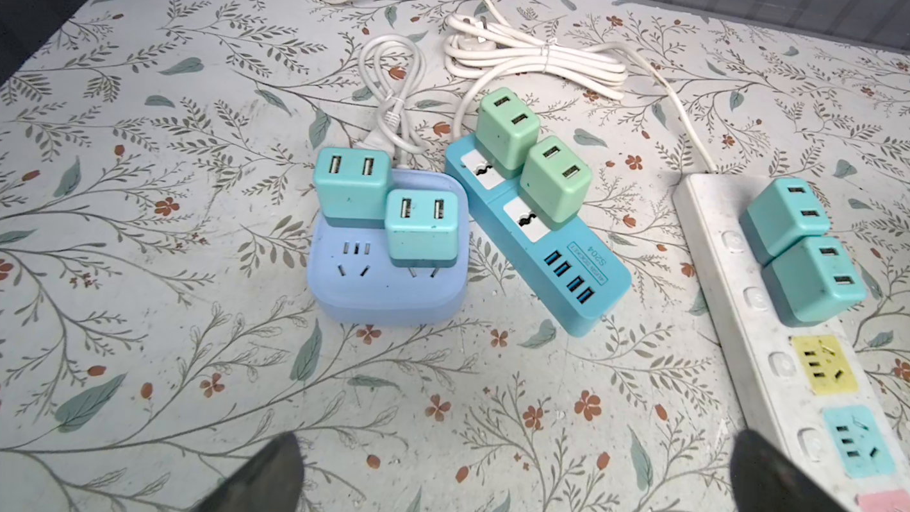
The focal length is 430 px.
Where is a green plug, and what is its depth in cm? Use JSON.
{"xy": [555, 179], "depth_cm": 26.6}
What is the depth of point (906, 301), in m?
0.351
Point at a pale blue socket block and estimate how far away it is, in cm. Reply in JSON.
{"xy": [785, 213], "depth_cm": 28.3}
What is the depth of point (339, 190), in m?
0.246
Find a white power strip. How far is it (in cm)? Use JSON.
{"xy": [781, 403], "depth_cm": 26.0}
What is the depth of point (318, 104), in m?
0.366
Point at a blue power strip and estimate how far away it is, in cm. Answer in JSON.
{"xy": [572, 269], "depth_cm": 28.6}
